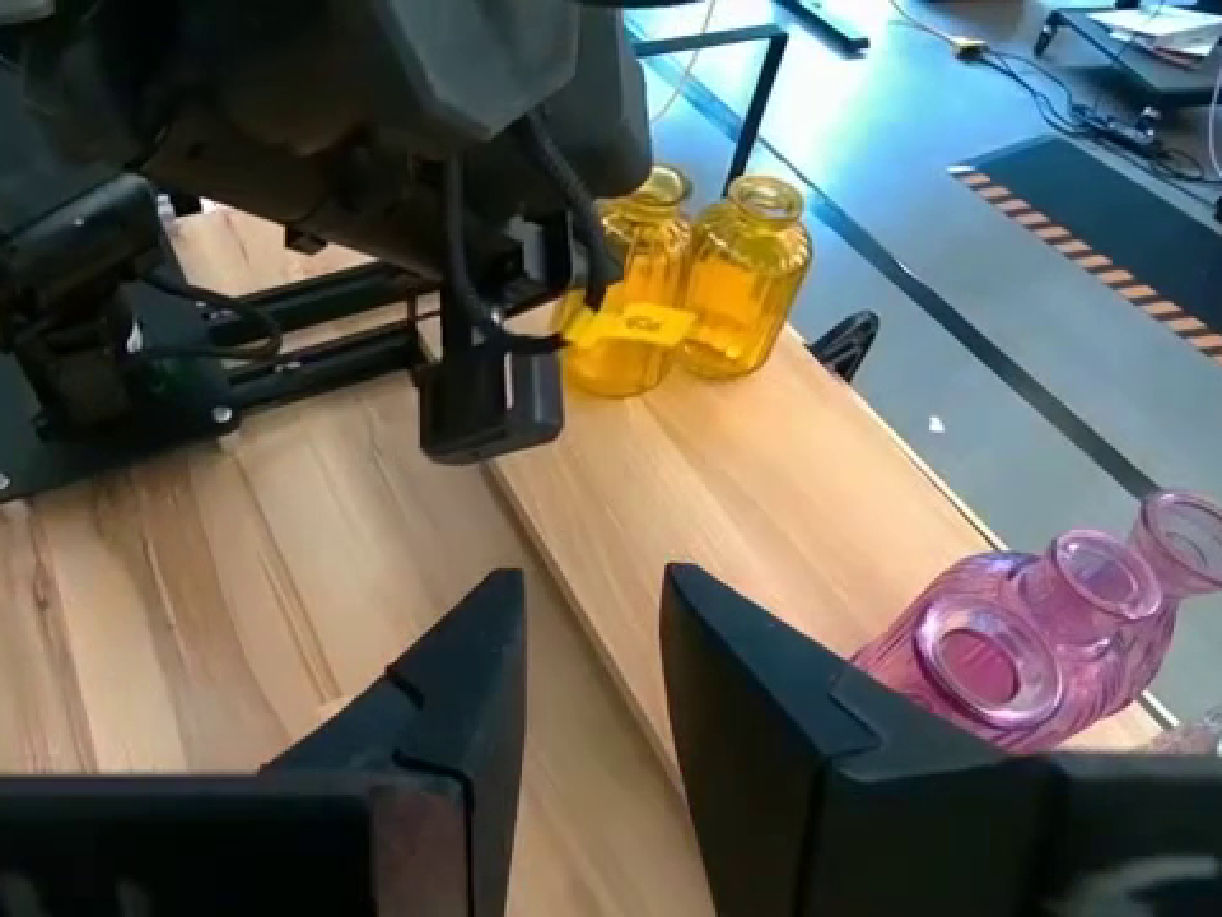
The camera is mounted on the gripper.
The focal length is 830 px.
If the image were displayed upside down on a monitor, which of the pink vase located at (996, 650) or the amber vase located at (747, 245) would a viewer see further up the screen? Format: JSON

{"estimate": "the pink vase"}

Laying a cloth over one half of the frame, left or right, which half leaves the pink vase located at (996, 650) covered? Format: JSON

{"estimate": "right"}

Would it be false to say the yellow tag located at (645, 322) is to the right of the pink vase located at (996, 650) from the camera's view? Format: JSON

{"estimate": "yes"}

